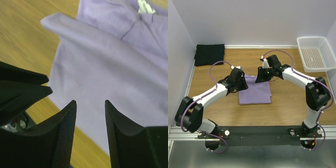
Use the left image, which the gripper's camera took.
Input: Check whether the shirt at (122, 70) sits less than 0.22 metres away from the jaw tips.
Output: yes
